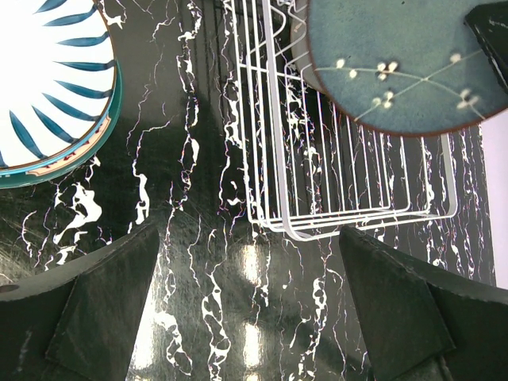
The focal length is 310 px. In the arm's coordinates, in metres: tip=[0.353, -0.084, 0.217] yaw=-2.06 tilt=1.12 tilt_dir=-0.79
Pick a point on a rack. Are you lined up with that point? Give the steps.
Rack: pixel (321, 174)
Going straight down, the gripper lands at: (148, 238)
Offset right in the picture ≈ 0.245 m
Offset up in the picture ≈ 0.101 m
Picture right, in the arm's axes = (cos(yaw), sin(yaw)) = (cos(-2.06), sin(-2.06)) = (-0.470, -0.883)
Picture up, in the arm's axes = (-sin(yaw), cos(yaw)) = (0.883, -0.470)
Move = offset right × picture right + offset up × picture up = 0.245 × (-0.470, -0.883) + 0.101 × (0.883, -0.470) = (-0.026, -0.264) m
New position = tip + move = (0.353, -0.084) + (-0.026, -0.264) = (0.327, -0.348) m
Length of the move = √((-0.026)² + (-0.264)²) = 0.265 m
Lined up (within 0.02 m)? 0.265 ≥ 0.02, so no
